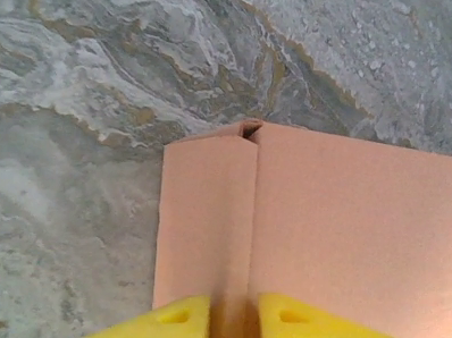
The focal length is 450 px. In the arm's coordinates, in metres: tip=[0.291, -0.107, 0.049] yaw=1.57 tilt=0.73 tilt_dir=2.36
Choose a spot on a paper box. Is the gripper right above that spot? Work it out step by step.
Paper box: pixel (401, 277)
Spot straight below the gripper: (231, 320)
Offset right in the picture ≈ 0.052 m
Offset up in the picture ≈ 0.002 m
Picture right, in the arm's axes = (cos(yaw), sin(yaw)) = (cos(1.57), sin(1.57)) = (0.001, 1.000)
Picture up, in the arm's axes = (-sin(yaw), cos(yaw)) = (-1.000, 0.001)
Move = offset right × picture right + offset up × picture up = 0.052 × (0.001, 1.000) + 0.002 × (-1.000, 0.001) = (-0.002, 0.052) m
New position = tip + move = (0.291, -0.107) + (-0.002, 0.052) = (0.289, -0.055) m
Distance to move = √((-0.002)² + 0.052²) = 0.052 m
Lined up (within 0.02 m)? 0.052 ≥ 0.02, so no
